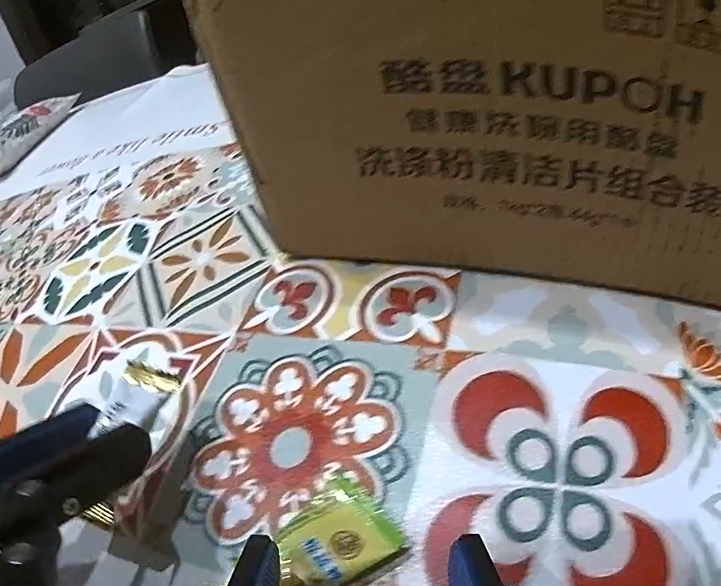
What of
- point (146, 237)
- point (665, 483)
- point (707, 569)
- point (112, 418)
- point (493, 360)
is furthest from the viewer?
point (146, 237)

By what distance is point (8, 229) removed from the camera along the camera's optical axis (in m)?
0.400

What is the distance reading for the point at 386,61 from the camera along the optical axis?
0.152 meters

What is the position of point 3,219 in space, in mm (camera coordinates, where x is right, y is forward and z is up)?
(-369, 432, 102)

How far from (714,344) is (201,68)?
2.147ft

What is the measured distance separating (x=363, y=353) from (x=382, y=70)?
0.103 metres

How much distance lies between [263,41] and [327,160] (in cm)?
5.3

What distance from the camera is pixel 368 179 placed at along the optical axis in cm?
19.0

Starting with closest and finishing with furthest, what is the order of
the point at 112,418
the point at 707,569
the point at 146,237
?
the point at 707,569
the point at 112,418
the point at 146,237

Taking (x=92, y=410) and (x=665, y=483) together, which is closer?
(x=665, y=483)

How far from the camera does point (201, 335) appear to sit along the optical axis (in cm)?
21.7

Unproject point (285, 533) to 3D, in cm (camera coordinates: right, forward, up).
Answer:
(-2.3, 13.7, -7.1)

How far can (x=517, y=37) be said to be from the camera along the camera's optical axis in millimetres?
132

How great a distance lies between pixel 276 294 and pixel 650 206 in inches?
6.24

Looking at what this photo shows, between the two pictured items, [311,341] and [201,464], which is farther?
[311,341]

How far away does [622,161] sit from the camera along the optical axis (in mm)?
148

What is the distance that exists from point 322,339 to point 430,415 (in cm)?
5.7

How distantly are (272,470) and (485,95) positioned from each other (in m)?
0.142

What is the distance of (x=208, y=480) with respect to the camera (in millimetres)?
162

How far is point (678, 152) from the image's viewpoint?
13.6 cm

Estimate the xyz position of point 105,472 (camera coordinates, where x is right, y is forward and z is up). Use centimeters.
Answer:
(-7.4, 12.4, -4.8)

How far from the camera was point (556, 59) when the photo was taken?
132mm

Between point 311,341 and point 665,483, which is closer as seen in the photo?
point 665,483
